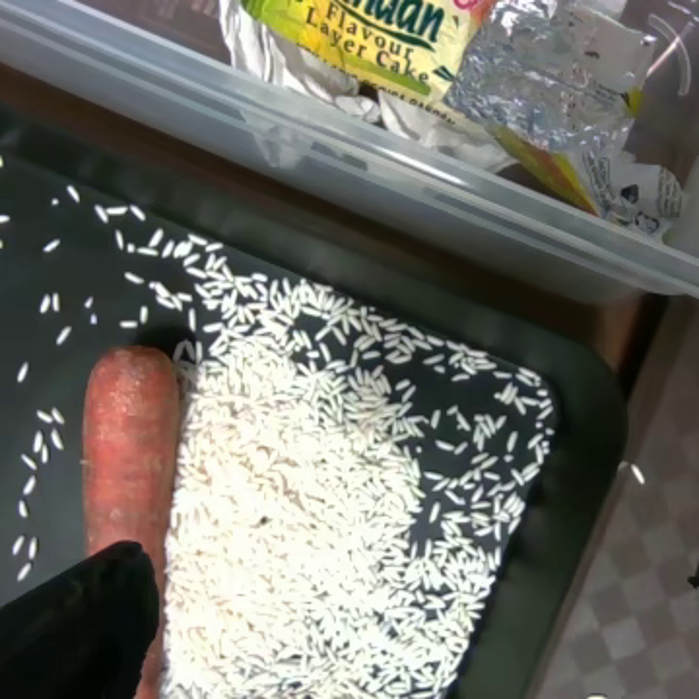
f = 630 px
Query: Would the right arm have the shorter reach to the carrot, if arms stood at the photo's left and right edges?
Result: no
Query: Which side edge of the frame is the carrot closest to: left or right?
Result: left
